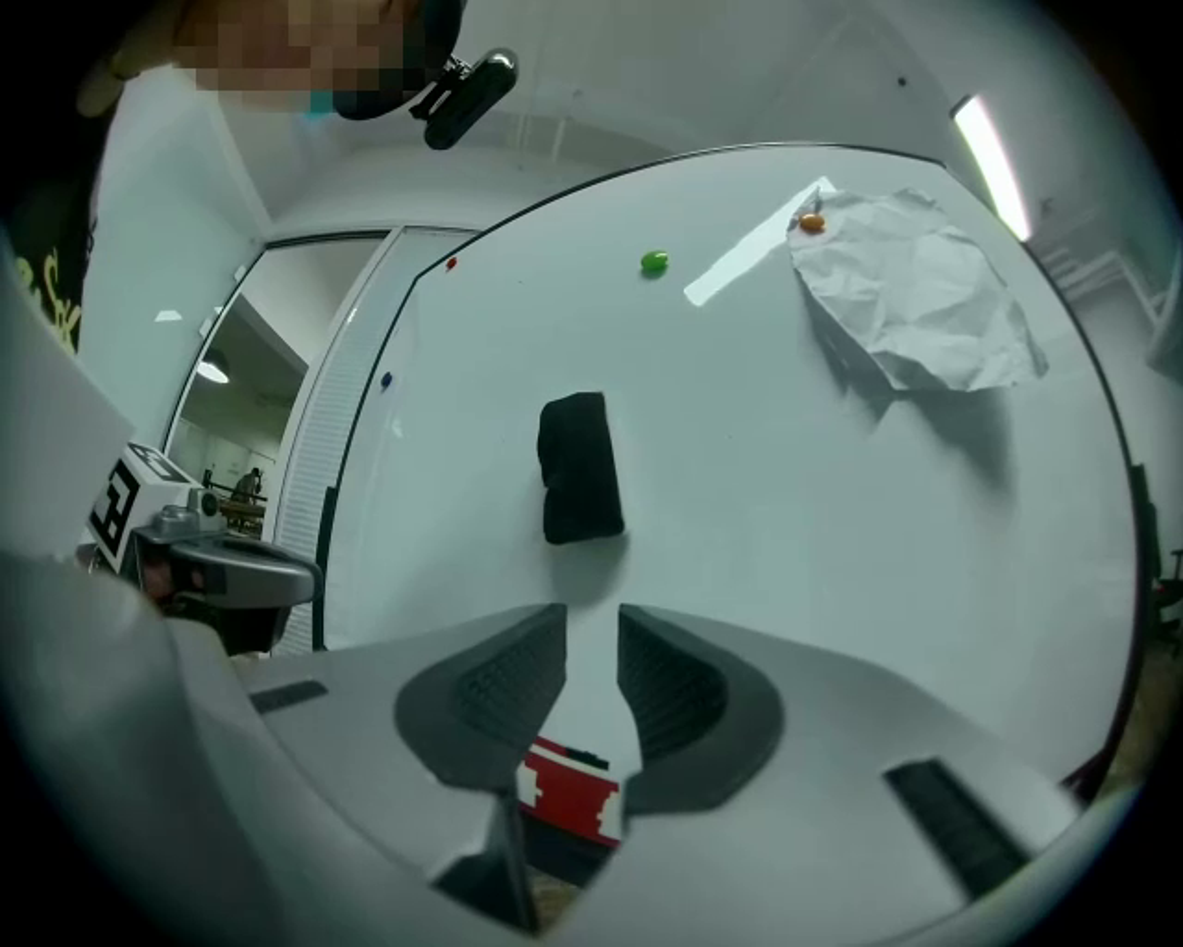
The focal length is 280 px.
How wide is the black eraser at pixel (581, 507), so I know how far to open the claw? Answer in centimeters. 5.2 cm.
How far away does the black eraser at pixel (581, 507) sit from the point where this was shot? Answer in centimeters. 17.7 cm.
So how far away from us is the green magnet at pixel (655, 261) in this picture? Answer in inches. 10.0 in.
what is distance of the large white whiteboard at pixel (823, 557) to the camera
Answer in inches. 5.6 in.
